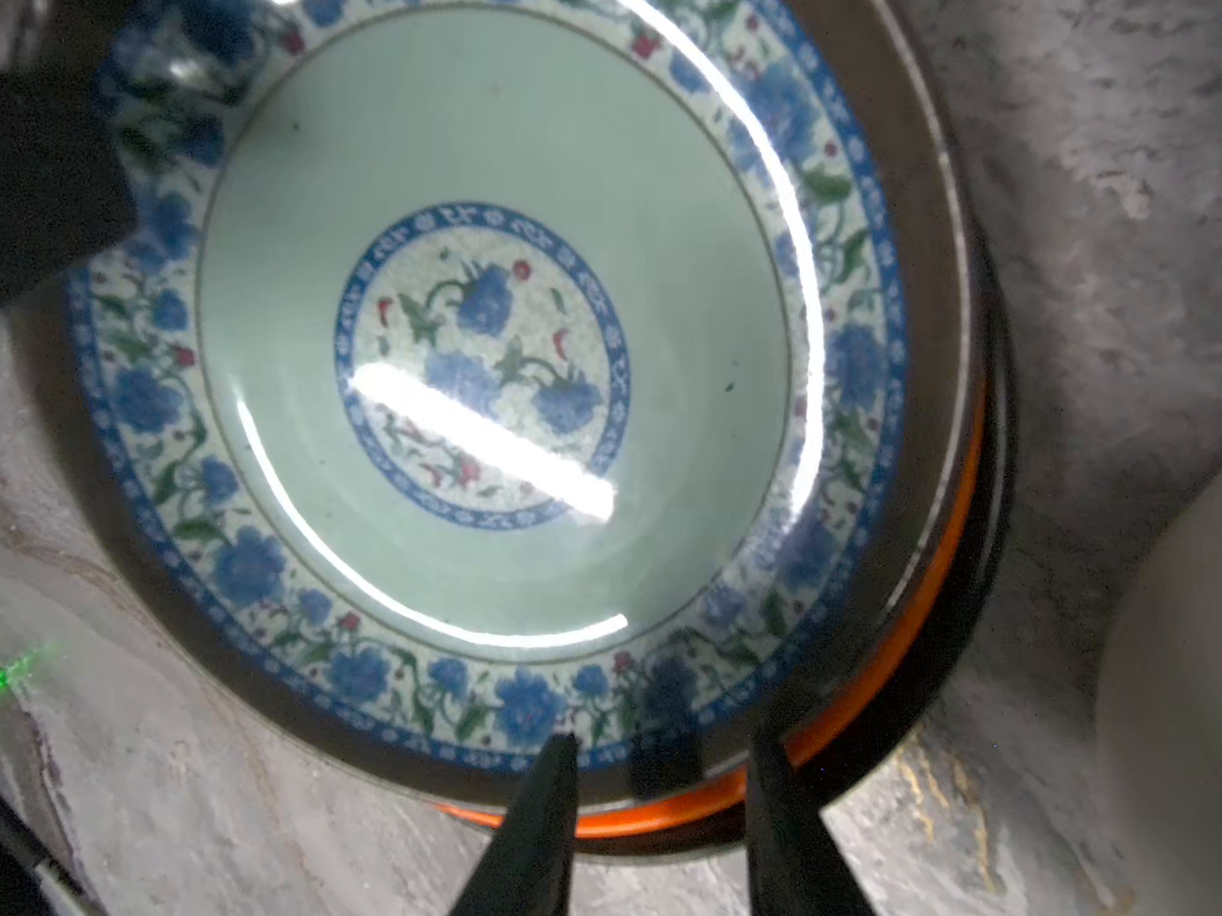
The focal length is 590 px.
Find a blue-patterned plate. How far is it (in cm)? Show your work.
Pixel: (491, 324)
Edge pixels: (77, 344), (905, 344)
Span in the image = 905 - 77 = 828 px
True span ≈ 13.8 cm
Distance = focal length × true span / span in the image = 590 × 13.8 / 828 = 9.8 cm
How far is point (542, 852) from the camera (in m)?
0.070
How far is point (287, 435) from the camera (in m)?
0.112
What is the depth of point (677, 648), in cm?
10.4
